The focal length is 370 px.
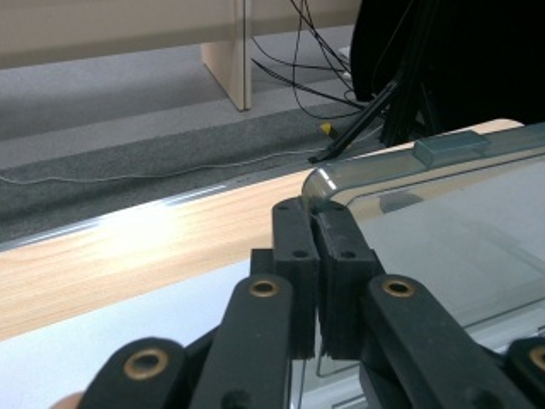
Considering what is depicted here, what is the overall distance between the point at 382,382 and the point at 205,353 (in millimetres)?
33

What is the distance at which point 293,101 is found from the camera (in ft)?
5.920

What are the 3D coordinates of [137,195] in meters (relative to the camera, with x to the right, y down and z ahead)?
(-0.471, -0.032, 1.292)

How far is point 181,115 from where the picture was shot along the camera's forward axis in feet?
5.524

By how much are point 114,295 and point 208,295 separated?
0.078 metres

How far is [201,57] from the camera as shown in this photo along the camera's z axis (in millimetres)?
2112

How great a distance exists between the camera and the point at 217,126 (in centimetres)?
162.1

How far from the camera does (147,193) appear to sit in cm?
130.4

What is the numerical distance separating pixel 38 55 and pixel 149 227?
49.73 inches

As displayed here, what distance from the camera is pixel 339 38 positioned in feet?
6.810

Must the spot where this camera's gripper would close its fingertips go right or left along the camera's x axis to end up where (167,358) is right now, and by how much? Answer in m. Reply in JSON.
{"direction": "left", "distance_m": 0.027}

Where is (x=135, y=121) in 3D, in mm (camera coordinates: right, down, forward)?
(-602, -363, 1629)

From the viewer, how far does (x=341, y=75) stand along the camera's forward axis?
196.8 centimetres

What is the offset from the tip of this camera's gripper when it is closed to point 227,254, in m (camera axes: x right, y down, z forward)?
(-0.049, 0.035, 0.200)

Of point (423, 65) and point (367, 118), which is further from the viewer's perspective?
point (367, 118)

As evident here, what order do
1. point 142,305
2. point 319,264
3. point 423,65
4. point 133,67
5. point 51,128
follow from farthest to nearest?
point 133,67 → point 51,128 → point 423,65 → point 142,305 → point 319,264

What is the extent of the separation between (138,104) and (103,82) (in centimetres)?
31.0

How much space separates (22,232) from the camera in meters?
1.148

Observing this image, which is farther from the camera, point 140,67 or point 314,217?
point 140,67

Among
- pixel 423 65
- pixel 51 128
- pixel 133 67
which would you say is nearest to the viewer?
pixel 423 65

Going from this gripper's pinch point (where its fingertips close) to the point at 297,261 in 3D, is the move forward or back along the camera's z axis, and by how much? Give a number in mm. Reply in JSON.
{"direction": "back", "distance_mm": 35}

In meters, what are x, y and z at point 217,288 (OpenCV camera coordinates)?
(-0.040, 0.060, 0.266)

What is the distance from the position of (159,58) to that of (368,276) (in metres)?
2.282

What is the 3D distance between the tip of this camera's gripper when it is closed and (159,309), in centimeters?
17.7

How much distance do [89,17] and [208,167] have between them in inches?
25.10

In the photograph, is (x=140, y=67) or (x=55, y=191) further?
(x=140, y=67)

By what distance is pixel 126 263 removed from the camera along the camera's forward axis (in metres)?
0.304
